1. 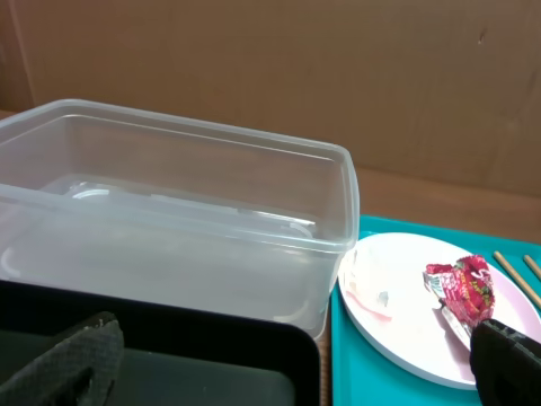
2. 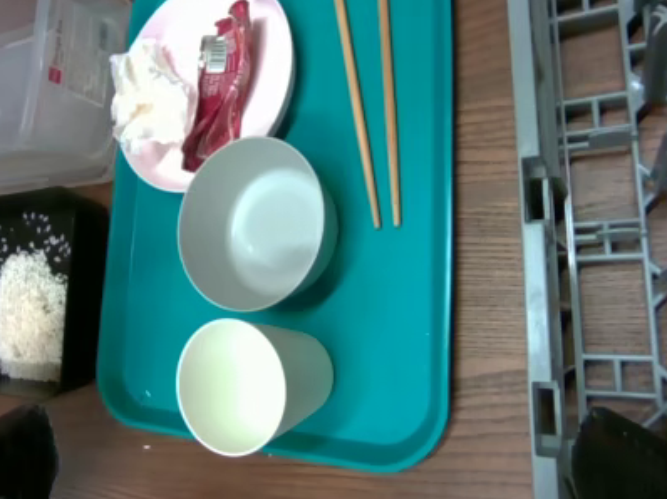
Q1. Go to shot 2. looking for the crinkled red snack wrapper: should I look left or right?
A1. left

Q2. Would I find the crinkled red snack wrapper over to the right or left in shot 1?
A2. right

